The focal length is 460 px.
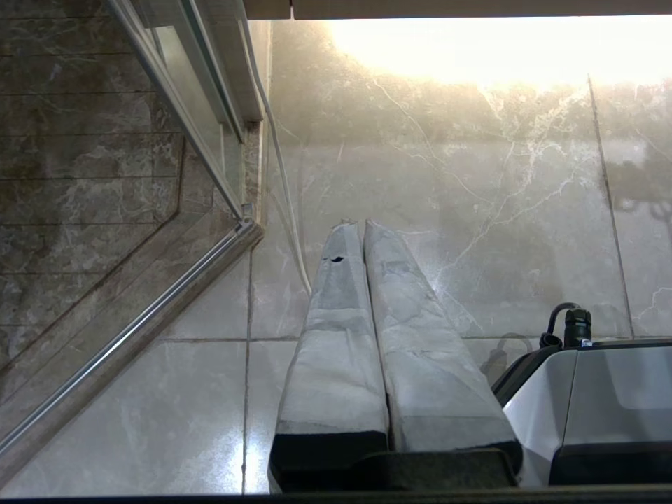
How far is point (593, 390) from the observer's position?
1.471 ft

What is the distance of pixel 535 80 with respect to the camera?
32.27 inches

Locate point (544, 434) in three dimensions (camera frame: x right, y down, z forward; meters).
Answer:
(0.198, 0.174, 0.438)

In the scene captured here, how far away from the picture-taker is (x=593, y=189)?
0.767 metres

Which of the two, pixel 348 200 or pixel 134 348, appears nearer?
pixel 134 348

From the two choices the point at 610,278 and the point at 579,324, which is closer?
the point at 579,324

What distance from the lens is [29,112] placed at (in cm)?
76.3

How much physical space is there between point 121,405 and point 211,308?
0.191 metres

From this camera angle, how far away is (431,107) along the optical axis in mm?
802

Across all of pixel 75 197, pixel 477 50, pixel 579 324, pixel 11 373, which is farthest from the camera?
pixel 477 50

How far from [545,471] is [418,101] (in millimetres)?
602

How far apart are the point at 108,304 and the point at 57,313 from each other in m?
0.076

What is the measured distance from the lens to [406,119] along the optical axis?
31.33 inches

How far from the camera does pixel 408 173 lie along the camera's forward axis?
769 millimetres

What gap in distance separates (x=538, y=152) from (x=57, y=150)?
2.646 feet

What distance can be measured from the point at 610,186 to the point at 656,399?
0.432m

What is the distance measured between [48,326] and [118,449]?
210 mm

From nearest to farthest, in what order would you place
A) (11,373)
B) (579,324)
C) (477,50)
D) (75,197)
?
(579,324) → (11,373) → (75,197) → (477,50)

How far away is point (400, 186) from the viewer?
0.762 m

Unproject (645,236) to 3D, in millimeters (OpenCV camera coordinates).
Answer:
(494, -25, 747)

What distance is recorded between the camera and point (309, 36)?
83.6cm

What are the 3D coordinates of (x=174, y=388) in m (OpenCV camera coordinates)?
(-0.242, 0.205, 0.664)

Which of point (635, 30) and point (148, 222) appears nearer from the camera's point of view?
point (148, 222)
